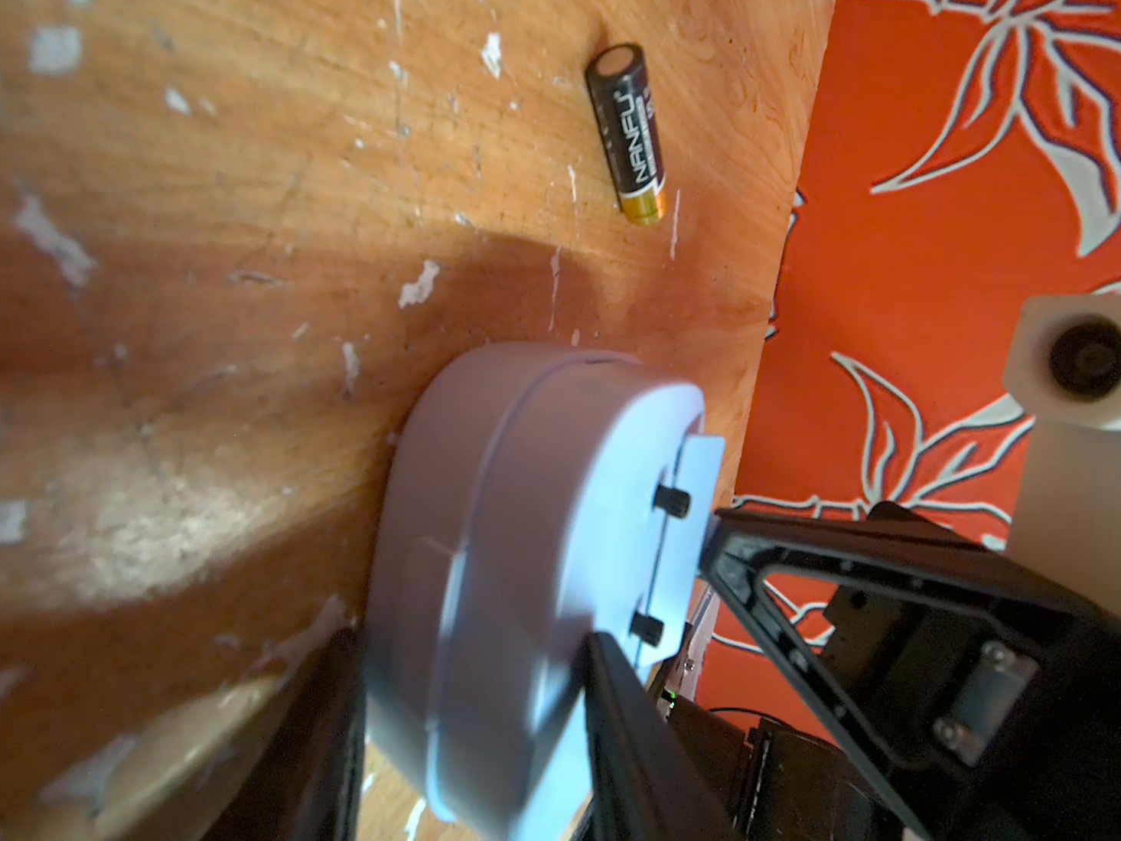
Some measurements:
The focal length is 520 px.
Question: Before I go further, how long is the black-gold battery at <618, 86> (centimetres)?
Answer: 4.9 centimetres

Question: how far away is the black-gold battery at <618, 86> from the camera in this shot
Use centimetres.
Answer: 12.5 centimetres

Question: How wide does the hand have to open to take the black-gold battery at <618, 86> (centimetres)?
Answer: 1.4 centimetres

